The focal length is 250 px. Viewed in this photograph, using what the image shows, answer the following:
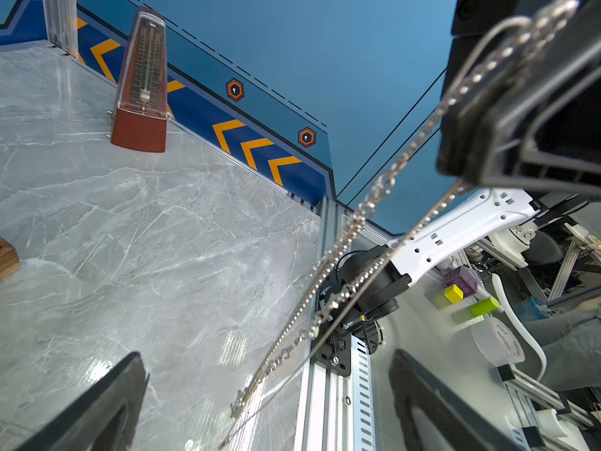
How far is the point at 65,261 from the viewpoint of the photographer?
0.28 metres

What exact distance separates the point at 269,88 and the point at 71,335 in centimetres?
52.8

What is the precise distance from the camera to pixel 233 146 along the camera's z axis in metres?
0.64

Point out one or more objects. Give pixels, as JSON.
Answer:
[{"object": "necklace", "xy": [382, 182]}]

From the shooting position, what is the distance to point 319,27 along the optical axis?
475 millimetres

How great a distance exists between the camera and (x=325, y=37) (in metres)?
0.48

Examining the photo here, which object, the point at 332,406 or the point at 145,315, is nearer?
the point at 145,315

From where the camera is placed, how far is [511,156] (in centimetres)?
7.3

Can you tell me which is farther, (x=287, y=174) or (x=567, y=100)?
(x=287, y=174)

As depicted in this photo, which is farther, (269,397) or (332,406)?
(332,406)

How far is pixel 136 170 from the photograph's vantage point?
40.9 cm

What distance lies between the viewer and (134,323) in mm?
281

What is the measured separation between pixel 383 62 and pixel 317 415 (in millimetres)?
567

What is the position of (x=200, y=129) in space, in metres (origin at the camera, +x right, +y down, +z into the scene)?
(-0.263, -0.234, 0.625)

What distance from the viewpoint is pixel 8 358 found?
206mm

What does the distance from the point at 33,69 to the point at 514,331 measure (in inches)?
51.66

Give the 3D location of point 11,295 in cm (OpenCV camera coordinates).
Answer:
(-30.6, 7.0, 23.0)

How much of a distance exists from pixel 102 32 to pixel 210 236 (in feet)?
1.75
